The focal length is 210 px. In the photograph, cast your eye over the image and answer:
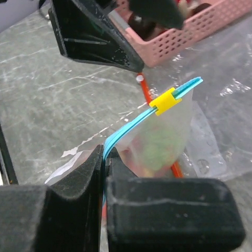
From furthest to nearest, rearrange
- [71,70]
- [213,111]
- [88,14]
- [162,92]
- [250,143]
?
[71,70], [162,92], [213,111], [250,143], [88,14]

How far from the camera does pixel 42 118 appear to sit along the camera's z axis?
46.2 cm

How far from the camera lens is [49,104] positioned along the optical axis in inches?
18.64

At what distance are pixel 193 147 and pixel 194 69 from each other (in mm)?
174

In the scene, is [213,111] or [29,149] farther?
[29,149]

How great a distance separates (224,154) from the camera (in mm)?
359

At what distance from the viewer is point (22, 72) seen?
536 mm

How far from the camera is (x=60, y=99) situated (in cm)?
47.3

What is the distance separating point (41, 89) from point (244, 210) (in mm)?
478

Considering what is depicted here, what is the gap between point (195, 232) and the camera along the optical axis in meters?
0.035

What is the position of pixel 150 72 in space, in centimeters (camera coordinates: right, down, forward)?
(5.3, -11.9, 45.7)

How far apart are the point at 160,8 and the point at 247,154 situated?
27.0 centimetres

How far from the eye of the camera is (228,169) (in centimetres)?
34.8

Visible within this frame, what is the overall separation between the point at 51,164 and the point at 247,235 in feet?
1.153

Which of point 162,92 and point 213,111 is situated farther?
point 162,92

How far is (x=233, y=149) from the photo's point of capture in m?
0.359

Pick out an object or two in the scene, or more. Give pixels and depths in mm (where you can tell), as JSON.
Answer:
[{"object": "blue zip strip", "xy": [142, 118]}, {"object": "yellow slider", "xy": [165, 100], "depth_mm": 104}]

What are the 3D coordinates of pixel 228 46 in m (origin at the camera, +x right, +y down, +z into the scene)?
(0.217, -0.170, 0.448)
